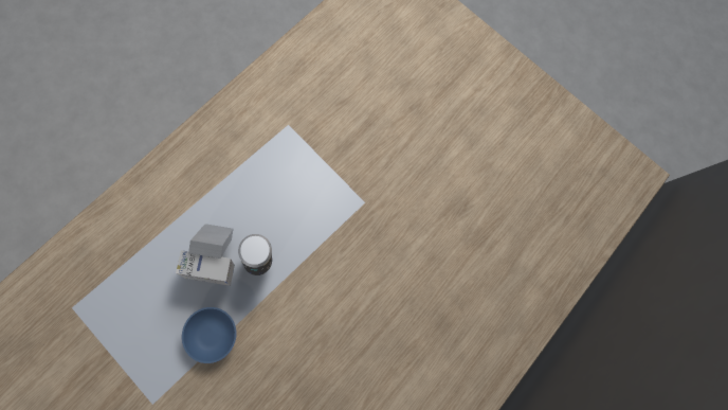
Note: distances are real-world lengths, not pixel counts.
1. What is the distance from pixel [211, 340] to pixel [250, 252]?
0.199 metres
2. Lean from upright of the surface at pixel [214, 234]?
25°
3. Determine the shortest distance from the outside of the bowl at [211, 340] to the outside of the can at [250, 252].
0.077 metres
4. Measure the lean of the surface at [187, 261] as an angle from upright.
90°
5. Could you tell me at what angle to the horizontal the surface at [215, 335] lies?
0°
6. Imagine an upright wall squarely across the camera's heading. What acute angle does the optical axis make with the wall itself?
17°
